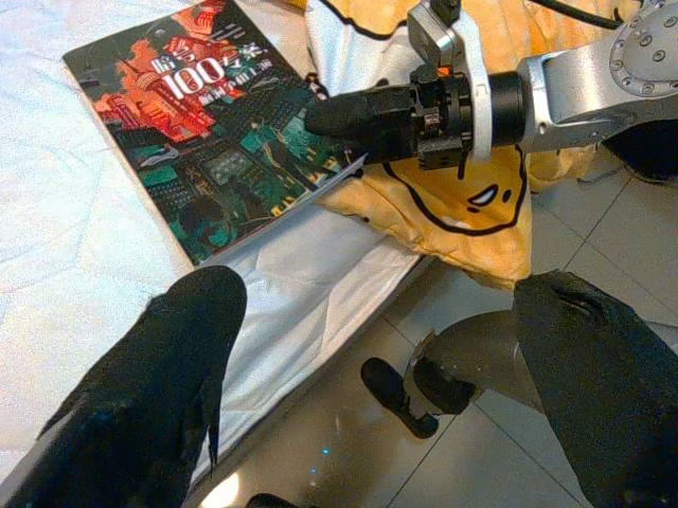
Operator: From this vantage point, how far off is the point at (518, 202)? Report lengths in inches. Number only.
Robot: 15.4
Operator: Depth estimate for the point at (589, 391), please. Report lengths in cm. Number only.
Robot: 7.5
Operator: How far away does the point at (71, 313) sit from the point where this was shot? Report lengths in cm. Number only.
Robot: 26.5
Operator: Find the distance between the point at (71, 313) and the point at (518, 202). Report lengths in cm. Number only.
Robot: 35.7
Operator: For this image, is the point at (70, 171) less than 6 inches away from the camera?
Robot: No.
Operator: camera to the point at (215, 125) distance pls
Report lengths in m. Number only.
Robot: 0.321
